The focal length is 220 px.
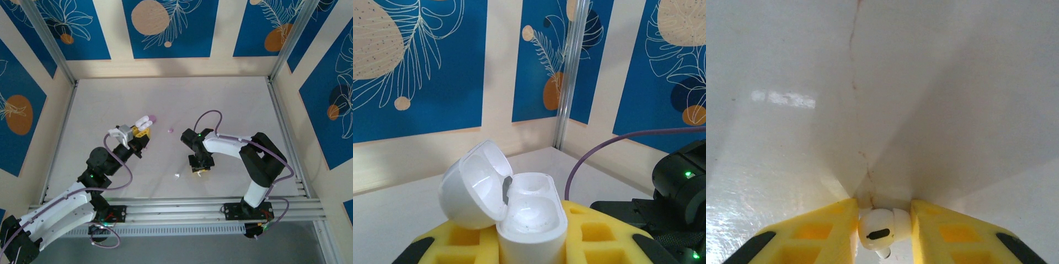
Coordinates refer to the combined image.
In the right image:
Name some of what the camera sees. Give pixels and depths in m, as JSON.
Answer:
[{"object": "white earbud", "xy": [881, 230], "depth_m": 0.082}]

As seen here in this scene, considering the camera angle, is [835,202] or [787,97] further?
[835,202]

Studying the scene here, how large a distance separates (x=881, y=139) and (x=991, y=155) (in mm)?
39

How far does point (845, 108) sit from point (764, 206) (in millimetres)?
62

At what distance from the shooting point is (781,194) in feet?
0.294

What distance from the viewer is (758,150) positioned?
0.077 m

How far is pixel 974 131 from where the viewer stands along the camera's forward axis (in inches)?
2.76

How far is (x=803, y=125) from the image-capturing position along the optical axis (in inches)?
2.78

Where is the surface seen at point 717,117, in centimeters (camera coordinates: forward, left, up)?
(7.0, 5.3, 0.5)

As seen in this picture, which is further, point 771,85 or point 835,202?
point 835,202

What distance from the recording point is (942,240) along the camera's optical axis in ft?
0.197

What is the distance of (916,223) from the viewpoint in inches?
3.06

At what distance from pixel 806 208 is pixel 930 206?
53mm

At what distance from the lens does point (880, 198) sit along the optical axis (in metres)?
0.089

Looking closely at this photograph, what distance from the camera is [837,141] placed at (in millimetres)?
74

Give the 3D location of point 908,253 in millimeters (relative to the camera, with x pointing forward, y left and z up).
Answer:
(112, -14, -64)

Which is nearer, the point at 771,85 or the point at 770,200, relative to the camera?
the point at 771,85

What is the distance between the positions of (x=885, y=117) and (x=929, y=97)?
0.048 feet
